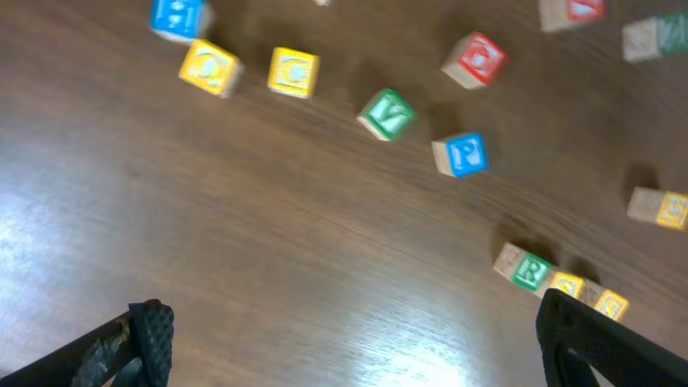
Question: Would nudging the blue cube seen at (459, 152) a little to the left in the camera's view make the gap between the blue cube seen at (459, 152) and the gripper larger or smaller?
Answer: Smaller.

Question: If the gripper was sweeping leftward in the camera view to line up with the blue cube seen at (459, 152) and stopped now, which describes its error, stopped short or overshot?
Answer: Overshot.

